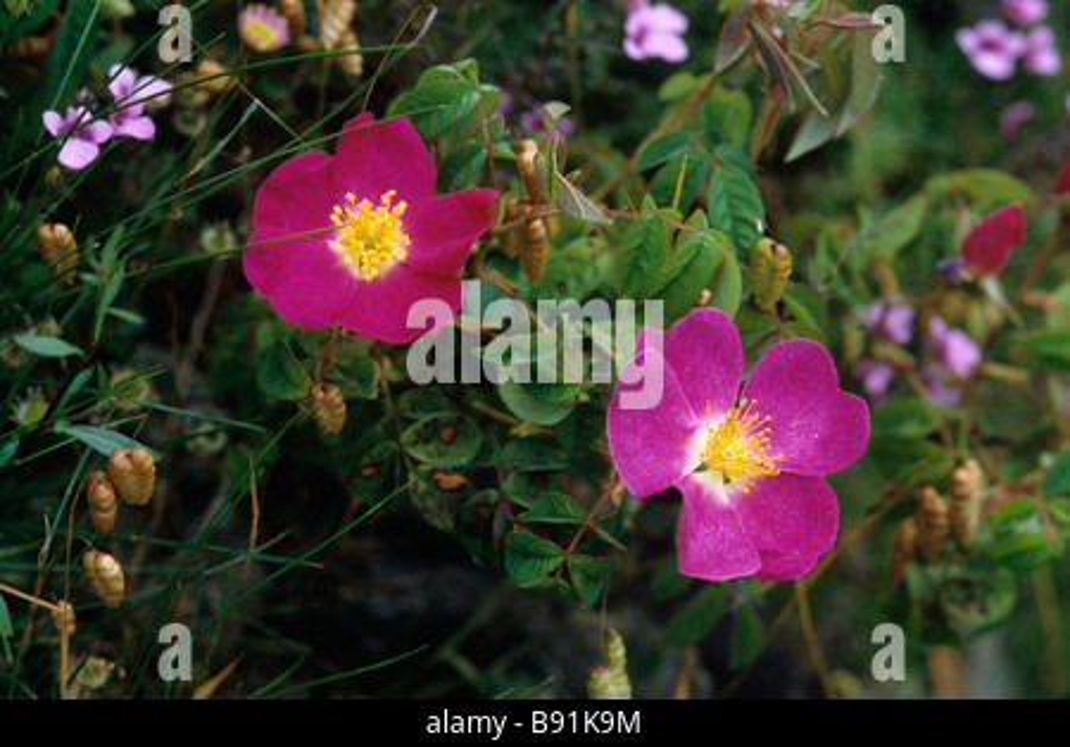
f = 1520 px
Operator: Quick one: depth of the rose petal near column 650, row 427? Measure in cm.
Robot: approx. 24.9 cm
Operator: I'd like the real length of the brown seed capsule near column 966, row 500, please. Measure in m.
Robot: approx. 0.016 m
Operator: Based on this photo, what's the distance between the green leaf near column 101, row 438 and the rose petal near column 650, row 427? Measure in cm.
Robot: approx. 8.9 cm
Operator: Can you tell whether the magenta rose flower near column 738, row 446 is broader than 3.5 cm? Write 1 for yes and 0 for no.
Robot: 1
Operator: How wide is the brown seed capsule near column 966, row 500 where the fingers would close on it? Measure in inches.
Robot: approx. 0.3 in
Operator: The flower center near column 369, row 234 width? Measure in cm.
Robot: approx. 1.3 cm
